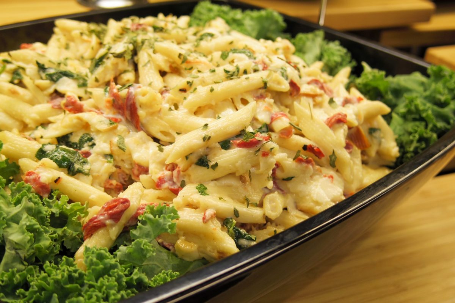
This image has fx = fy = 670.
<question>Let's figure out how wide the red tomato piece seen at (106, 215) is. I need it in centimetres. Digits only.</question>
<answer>1.1</answer>
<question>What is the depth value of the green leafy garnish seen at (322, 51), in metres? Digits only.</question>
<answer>0.571</answer>
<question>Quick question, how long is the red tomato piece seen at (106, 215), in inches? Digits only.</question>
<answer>1.2</answer>
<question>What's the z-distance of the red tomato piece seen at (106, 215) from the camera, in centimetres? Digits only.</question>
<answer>35.7</answer>
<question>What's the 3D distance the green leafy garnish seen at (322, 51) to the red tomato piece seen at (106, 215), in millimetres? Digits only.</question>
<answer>285</answer>
